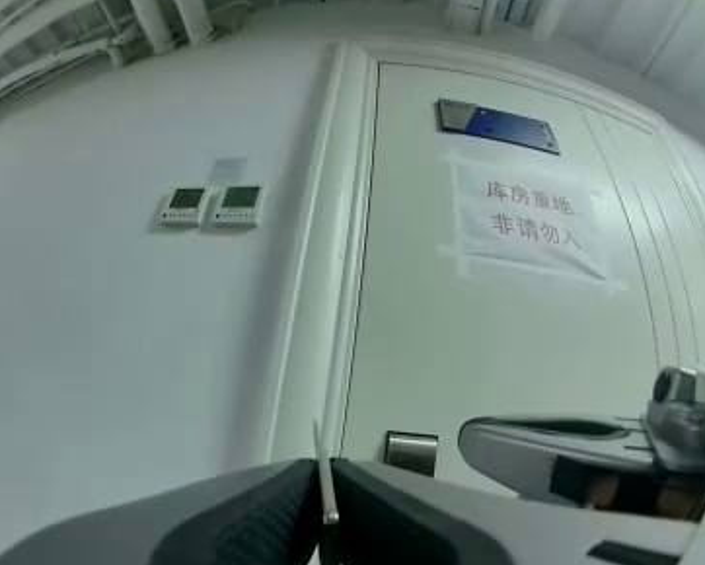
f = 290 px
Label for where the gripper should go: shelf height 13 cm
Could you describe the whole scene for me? The camera looks up at a closed, pale door with a paper notice in Chinese taped to it and a small plaque above the notice. On the wall to the left are two small control panels with dark screens, and pipes run along the ceiling. Parts of a gripper can be seen along the bottom of the view.
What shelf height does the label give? 13 cm
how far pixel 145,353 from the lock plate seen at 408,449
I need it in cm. 41.5
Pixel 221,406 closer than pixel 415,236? yes
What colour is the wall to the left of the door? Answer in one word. White
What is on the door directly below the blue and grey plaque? A paper notice with Chinese writing
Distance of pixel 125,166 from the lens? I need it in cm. 55.0
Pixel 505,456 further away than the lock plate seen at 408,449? no
